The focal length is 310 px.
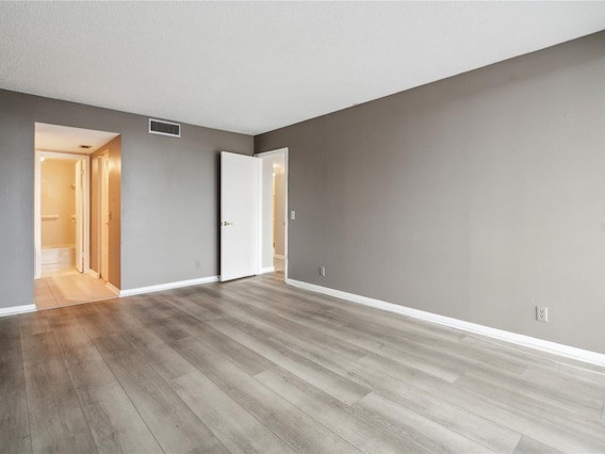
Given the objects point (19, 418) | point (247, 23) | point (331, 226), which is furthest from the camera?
point (331, 226)

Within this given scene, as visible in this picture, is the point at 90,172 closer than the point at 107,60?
No

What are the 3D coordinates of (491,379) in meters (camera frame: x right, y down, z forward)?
(1.36, 1.10, 2.28)

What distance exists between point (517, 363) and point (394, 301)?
4.62ft

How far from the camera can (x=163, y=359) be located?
2533mm

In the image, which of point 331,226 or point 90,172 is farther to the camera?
point 90,172

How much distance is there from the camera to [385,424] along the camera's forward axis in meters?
1.79

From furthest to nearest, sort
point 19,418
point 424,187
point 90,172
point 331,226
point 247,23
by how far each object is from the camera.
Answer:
point 90,172
point 331,226
point 424,187
point 247,23
point 19,418

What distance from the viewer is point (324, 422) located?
1.79 m

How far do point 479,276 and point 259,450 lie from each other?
2.55 metres

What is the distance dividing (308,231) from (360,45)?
9.17 ft

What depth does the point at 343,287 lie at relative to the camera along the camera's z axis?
4.35m

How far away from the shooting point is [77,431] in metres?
1.69

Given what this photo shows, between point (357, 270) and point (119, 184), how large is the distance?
11.6 ft

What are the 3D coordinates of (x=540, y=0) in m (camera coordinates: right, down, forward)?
(1.56, -1.49, 2.08)

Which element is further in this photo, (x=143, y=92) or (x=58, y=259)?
(x=58, y=259)

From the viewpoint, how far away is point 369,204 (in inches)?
158

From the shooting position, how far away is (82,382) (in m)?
2.18

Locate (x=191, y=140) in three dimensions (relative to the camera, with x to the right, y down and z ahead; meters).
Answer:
(-1.80, -1.40, 5.01)

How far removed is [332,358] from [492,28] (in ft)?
9.36

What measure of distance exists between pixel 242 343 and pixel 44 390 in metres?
1.41

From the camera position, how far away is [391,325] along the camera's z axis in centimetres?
332

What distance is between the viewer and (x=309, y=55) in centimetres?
279
